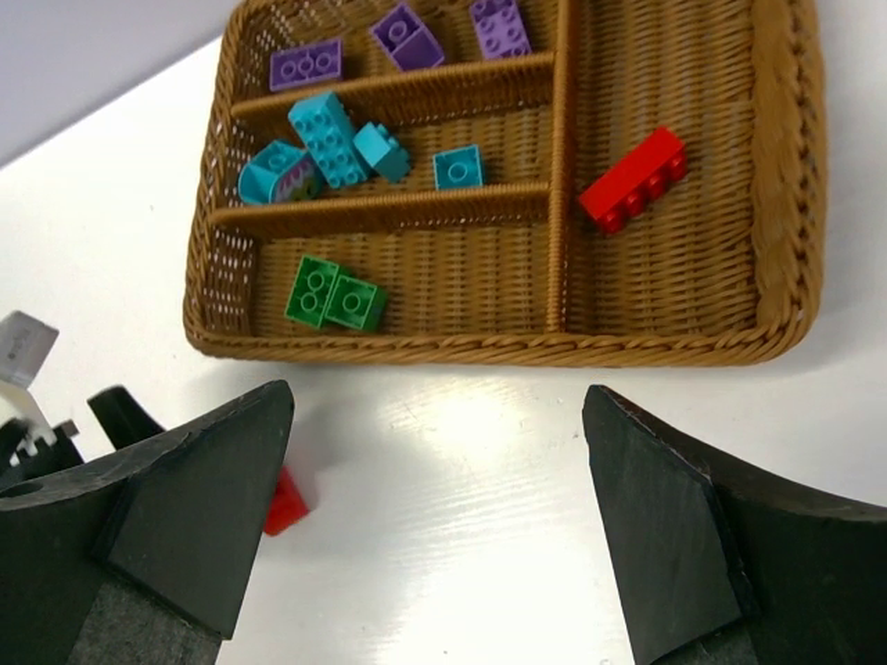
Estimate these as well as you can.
[request] Mirror the photo across its vertical centre line. From the long red lego @ (634, 179), which way is the green lego @ (334, 294) now, right or left?
A: right B: left
[reply] A: right
[request] If a divider is placed between the long red lego @ (634, 179) and the green lego @ (334, 294), on which side of it in the image does the long red lego @ (634, 179) end up, right or left?
A: left B: right
[reply] B: right
